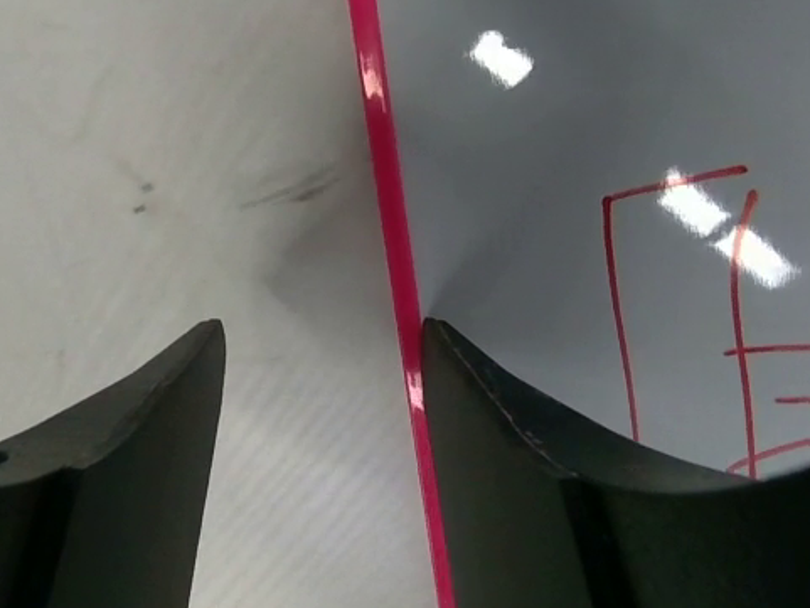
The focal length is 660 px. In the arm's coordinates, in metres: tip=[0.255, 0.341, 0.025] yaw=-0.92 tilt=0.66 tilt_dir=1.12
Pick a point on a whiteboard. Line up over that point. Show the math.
Whiteboard: pixel (623, 29)
Spot straight below the gripper: (339, 315)
Offset right in the image: about 0.057 m
Offset up in the image: about 0.066 m
Image right, in the arm's axes = (cos(yaw), sin(yaw)) = (cos(-0.92), sin(-0.92)) = (0.606, -0.796)
Image up, in the arm's axes = (-sin(yaw), cos(yaw)) = (0.796, 0.606)
Move = offset right * image right + offset up * image up = 0.057 * (0.606, -0.796) + 0.066 * (0.796, 0.606) = (0.087, -0.005) m
Goal = tip + move = (0.255, 0.341) + (0.087, -0.005) = (0.342, 0.336) m
Length of the move = sqrt(0.087^2 + (-0.005)^2) = 0.087 m
Lined up to begin with (within 0.02 m)? 0.087 >= 0.02, so no
